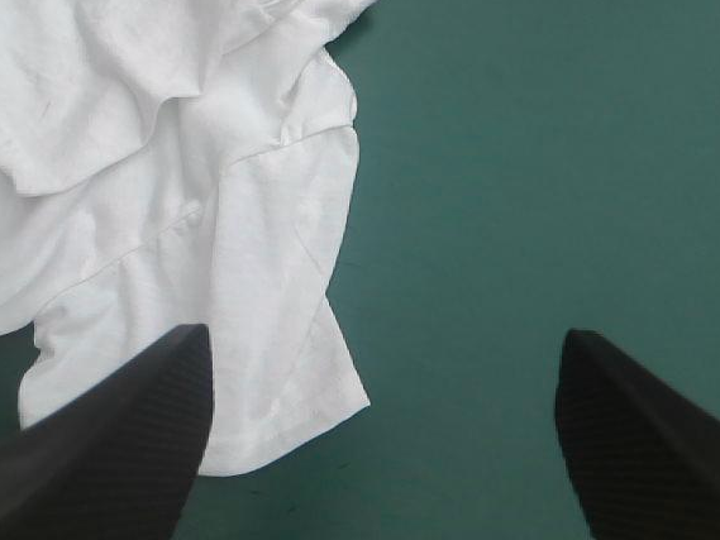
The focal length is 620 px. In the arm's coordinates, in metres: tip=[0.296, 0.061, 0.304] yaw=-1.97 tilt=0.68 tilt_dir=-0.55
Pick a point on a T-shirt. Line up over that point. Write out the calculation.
T-shirt: at (167, 123)
Spot straight below the gripper: (326, 394)
Offset right in the image: about -0.098 m
Offset up in the image: about 0.147 m
Image right, in the arm's axes = (cos(yaw), sin(yaw)) = (cos(-1.97), sin(-1.97)) = (-0.389, -0.921)
Image up, in the arm's axes = (-sin(yaw), cos(yaw)) = (0.921, -0.389)
Move = offset right * image right + offset up * image up = -0.098 * (-0.389, -0.921) + 0.147 * (0.921, -0.389) = (0.174, 0.033) m
Target = tip + move = (0.296, 0.061) + (0.174, 0.033) = (0.470, 0.094) m
Length of the move = sqrt(0.174^2 + 0.033^2) = 0.177 m
Lined up before the move (within 0.02 m)? 0.177 >= 0.02, so no
